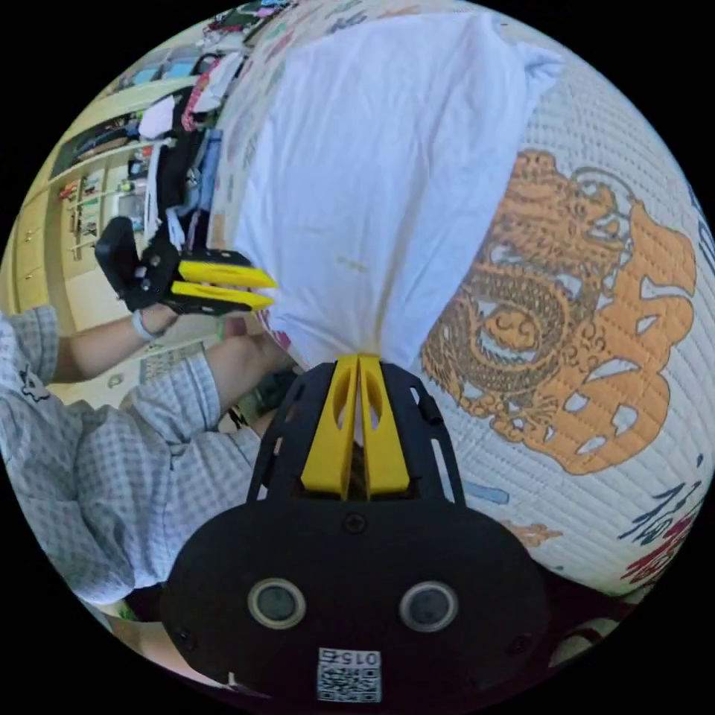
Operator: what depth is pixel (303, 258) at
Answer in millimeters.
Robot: 181 mm
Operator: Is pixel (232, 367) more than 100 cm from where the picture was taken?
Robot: nope
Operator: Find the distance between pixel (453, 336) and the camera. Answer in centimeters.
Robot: 11.5 cm
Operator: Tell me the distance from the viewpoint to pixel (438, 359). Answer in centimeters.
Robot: 12.6 cm
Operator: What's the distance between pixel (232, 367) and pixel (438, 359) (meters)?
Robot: 0.432 m
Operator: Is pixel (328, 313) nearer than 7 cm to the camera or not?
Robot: nope
